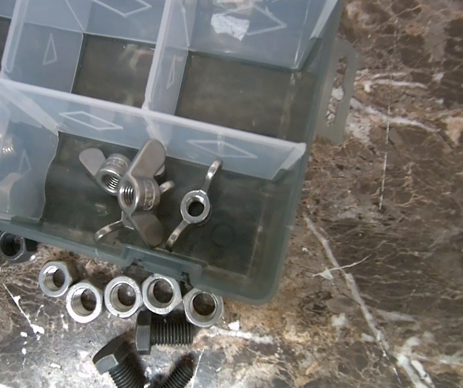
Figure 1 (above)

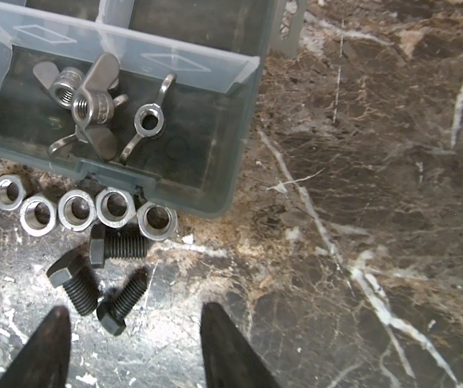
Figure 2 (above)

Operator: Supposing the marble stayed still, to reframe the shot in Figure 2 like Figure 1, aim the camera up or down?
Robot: up
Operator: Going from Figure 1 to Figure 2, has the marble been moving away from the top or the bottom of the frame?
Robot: the bottom
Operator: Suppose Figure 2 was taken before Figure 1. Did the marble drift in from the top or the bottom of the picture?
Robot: the top
